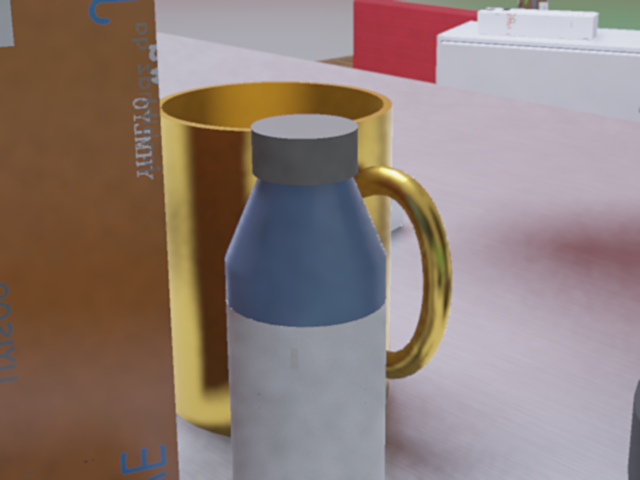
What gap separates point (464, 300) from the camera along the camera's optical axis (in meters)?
0.535

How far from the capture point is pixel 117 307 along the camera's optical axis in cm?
32.9

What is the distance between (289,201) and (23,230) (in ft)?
0.238

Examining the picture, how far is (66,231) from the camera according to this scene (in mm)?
316

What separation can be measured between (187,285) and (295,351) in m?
0.095

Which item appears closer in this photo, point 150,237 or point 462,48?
point 150,237

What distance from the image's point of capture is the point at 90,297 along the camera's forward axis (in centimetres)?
32.5

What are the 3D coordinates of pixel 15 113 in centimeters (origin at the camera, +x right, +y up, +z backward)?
(-8.0, 3.3, -30.1)

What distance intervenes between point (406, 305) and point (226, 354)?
0.148m

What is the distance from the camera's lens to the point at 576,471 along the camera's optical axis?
38.8 cm

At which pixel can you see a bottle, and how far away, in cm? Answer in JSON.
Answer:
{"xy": [306, 310], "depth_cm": 31.4}

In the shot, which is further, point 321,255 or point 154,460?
point 154,460

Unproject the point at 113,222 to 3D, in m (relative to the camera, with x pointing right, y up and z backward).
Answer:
(-0.058, 0.005, -0.321)

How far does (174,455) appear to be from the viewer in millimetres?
351

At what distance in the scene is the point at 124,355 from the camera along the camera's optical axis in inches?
13.15

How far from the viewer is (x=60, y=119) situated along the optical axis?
0.306m

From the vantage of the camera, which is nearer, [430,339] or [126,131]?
[126,131]

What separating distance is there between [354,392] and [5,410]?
9.9 cm
